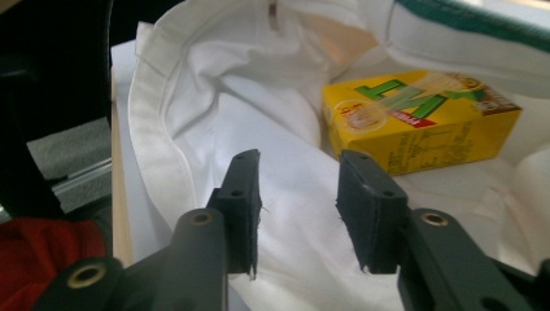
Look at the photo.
(1) From the yellow carton seen at x=414, y=119, how far is the spot at pixel x=16, y=283 in centimeters?
Solution: 33.8
(2) What's the z-distance of the spot at pixel x=100, y=141 from the camera in centimeters?
Solution: 138.1
(3) Let me check the distance from the spot at pixel x=121, y=29 to the spot at pixel x=394, y=113. Use centimeters.
Solution: 116.9
(4) What is the direct line distance between the spot at pixel x=394, y=236 and the spot at pixel x=68, y=158 in centimeters?
Solution: 162.4
